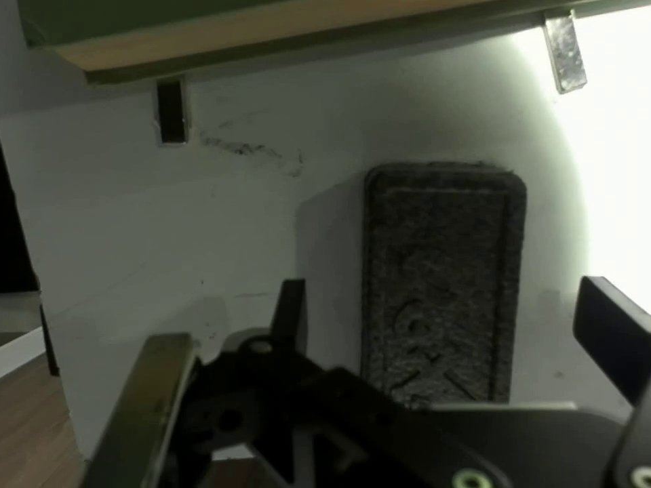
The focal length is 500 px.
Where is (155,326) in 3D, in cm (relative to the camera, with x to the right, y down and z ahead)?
(-7.0, 3.4, 21.2)

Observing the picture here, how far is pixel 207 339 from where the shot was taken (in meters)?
0.21

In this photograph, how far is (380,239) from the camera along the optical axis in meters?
0.18

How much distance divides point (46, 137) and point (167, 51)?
0.07 metres

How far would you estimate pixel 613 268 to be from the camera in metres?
0.18

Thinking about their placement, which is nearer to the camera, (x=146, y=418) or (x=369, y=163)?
(x=146, y=418)

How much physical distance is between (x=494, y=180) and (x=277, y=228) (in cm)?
8.3

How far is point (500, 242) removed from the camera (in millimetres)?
173

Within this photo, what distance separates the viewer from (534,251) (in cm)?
18.3

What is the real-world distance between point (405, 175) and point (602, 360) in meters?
0.09

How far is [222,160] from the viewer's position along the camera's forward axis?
0.20 m

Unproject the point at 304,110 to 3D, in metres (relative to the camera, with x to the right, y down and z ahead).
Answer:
(-0.008, -0.050, 0.187)

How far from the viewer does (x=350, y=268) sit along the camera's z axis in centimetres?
19.4

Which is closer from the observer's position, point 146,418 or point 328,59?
point 146,418

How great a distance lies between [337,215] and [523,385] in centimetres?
10.0

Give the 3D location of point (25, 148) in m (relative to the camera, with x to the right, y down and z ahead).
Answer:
(-0.119, -0.038, 0.206)

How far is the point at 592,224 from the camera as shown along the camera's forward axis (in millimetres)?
178

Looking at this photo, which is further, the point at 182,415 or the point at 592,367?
the point at 592,367

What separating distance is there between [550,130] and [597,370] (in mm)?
95

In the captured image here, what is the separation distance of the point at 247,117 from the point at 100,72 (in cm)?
5.6

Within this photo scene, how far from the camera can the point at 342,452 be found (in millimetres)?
93
